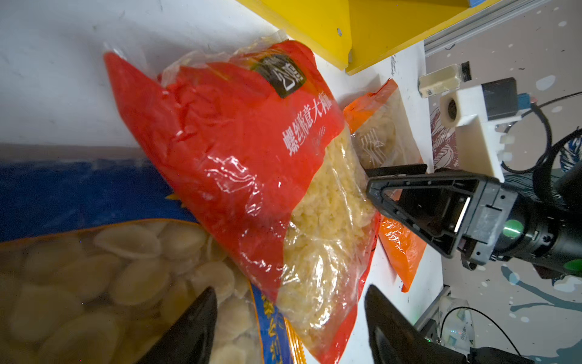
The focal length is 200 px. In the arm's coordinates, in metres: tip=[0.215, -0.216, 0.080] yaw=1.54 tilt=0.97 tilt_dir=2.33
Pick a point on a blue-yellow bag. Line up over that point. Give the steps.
Blue-yellow bag: pixel (78, 195)
Spot straight below the gripper: (266, 284)
Gap right in the picture ≈ -0.073 m
Gap up in the picture ≈ 0.041 m
Picture right, in the arm's axes = (cos(yaw), sin(yaw)) = (cos(1.54), sin(1.54)) = (0.031, 1.000)
Picture up, in the arm's axes = (-sin(yaw), cos(yaw)) = (-1.000, 0.031)
Move = gap right × picture right + gap up × picture up = -0.073 × (0.031, 1.000) + 0.041 × (-1.000, 0.031) = (-0.043, -0.072) m
Target = tip + move = (0.215, -0.216) + (-0.043, -0.072) = (0.172, -0.288) m
Distance to move = √((-0.043)² + (-0.072)²) = 0.084 m
Lined up before moving (within 0.02 m)? 0.084 ≥ 0.02, so no
